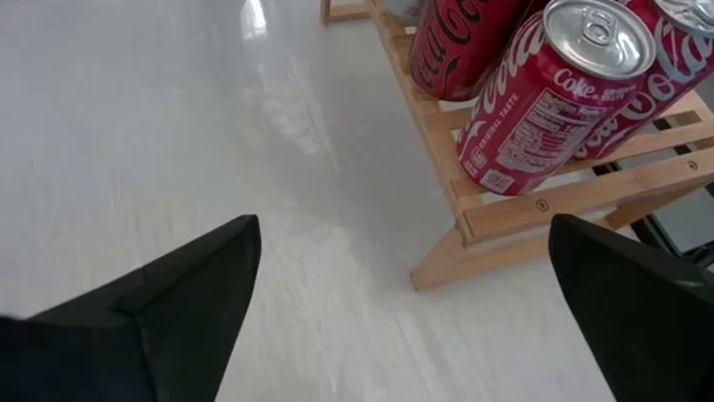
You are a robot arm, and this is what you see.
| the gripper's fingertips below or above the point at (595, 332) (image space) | above |
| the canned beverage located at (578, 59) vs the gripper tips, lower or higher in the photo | higher |
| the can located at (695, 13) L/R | right |
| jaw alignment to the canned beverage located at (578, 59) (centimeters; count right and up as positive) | 8.3, 3.6 |
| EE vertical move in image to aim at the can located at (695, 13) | up |
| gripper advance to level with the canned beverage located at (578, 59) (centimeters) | 9.6 |
